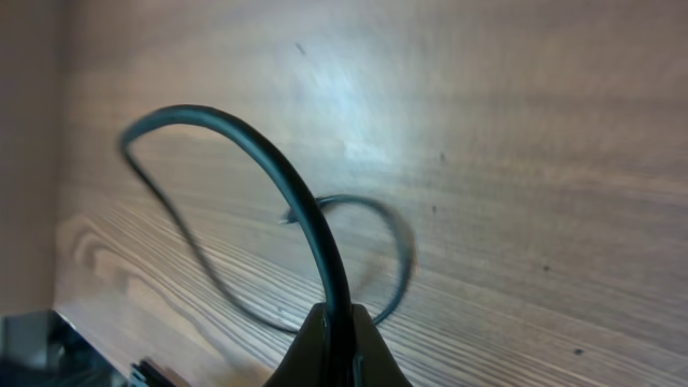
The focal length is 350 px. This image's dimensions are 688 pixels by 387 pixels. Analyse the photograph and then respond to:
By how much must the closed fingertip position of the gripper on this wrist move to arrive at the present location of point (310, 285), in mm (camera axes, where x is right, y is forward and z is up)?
(-30, 253, -58)

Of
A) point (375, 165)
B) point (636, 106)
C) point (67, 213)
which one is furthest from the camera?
point (67, 213)

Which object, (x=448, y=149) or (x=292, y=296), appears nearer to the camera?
(x=448, y=149)

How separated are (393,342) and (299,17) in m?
0.32

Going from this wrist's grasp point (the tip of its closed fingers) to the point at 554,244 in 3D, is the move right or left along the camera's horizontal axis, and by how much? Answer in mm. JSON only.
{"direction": "right", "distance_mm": 141}

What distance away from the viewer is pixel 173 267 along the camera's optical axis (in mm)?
486

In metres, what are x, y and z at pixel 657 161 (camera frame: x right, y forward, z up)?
(0.183, 0.199, 0.018)

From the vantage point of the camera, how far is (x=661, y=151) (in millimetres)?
198

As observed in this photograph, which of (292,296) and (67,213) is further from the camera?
(67,213)

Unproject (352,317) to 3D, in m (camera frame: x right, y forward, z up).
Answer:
(0.003, 0.082, -0.029)

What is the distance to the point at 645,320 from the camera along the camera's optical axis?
204 mm

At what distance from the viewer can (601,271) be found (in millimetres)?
215

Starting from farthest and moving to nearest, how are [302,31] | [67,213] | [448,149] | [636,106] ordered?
[67,213]
[302,31]
[448,149]
[636,106]

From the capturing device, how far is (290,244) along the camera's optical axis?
360 millimetres

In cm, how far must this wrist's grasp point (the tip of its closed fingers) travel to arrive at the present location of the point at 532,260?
19.3

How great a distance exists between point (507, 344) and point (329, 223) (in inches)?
6.86

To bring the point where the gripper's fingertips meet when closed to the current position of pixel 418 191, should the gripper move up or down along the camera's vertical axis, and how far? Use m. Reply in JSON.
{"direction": "up", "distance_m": 0.035}

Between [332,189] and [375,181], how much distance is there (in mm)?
47

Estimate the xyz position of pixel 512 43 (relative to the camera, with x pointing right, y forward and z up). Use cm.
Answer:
(12.0, 24.1, 10.4)

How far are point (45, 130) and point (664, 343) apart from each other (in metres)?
0.97

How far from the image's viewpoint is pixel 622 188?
0.684 feet

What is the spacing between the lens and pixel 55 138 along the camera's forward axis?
0.73 meters

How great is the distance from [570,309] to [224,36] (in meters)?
0.44

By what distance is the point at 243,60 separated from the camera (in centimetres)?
39.8

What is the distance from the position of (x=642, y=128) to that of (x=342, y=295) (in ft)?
0.73

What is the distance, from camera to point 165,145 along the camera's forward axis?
493 millimetres

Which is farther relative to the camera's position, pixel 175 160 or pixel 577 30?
pixel 175 160
